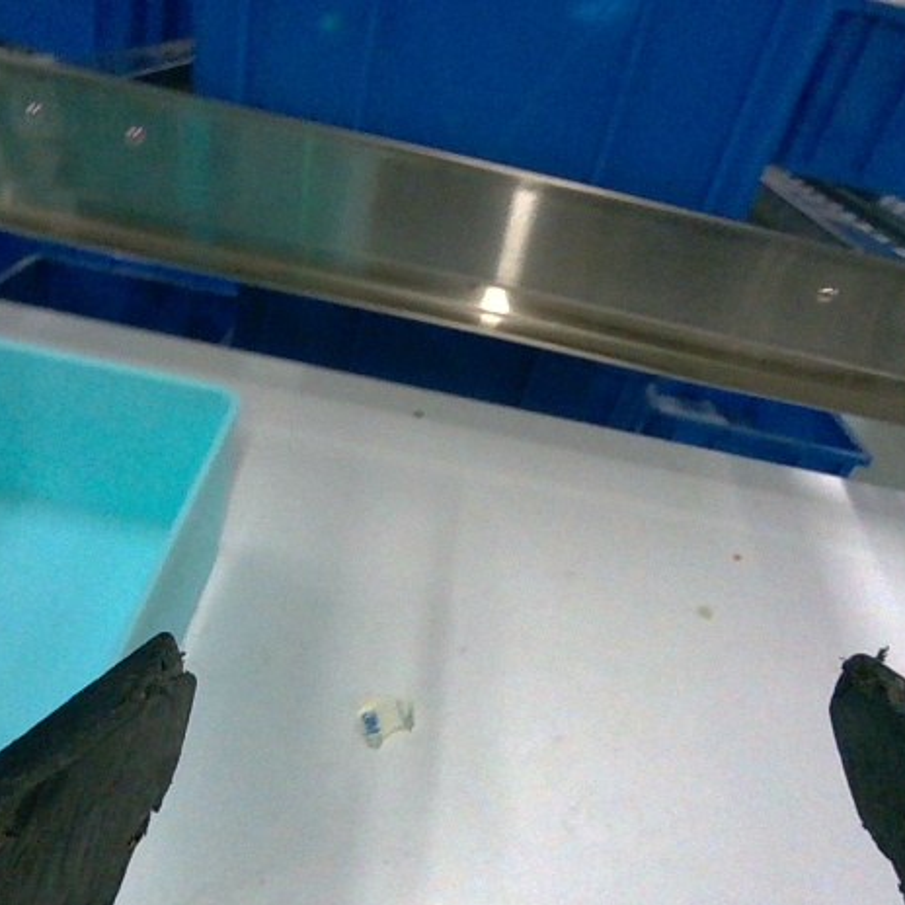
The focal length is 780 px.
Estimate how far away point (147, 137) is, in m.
0.432
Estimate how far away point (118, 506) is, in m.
0.413
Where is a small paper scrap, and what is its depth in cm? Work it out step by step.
Pixel: (385, 720)
Opposite edges: (361, 726), (414, 713)
Span in pixels = sqrt((414 - 361)^2 + (726 - 713)^2) = 55 px
True span: about 2.6 cm
Depth = focal length * true span / span in pixels = 780 * 2.6 / 55 = 36.9 cm
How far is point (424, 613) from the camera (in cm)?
41.8
